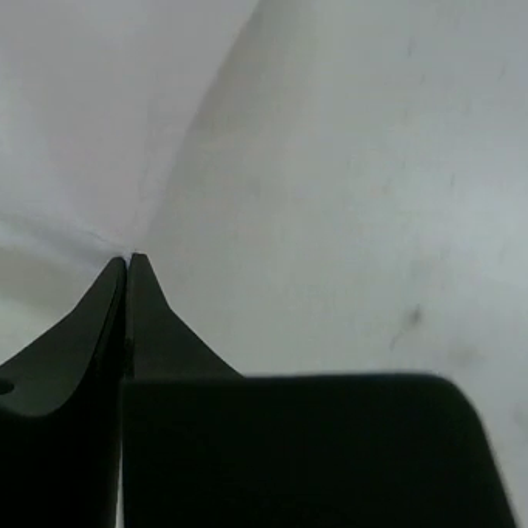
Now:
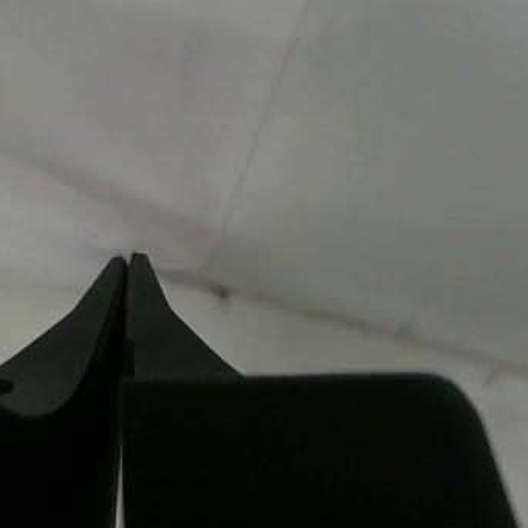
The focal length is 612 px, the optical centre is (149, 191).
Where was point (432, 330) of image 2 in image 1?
out of view
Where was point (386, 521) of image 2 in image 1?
on the gripper
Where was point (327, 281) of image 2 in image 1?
out of view
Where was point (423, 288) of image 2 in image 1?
out of view
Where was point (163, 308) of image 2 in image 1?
on the gripper
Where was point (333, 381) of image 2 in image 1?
on the gripper
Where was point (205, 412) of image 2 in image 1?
on the gripper
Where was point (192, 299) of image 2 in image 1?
out of view
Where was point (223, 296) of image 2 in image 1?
out of view
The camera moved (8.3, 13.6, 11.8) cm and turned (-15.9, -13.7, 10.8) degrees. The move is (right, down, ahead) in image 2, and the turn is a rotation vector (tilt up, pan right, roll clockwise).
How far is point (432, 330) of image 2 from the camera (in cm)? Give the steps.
Same point in image 1: out of view, so can't triangulate
Estimated depth ≈ 23.5 cm
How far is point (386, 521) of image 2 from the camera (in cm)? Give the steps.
Same point in image 1: it moves with the camera, so can't triangulate
Estimated depth ≈ 2.9 cm
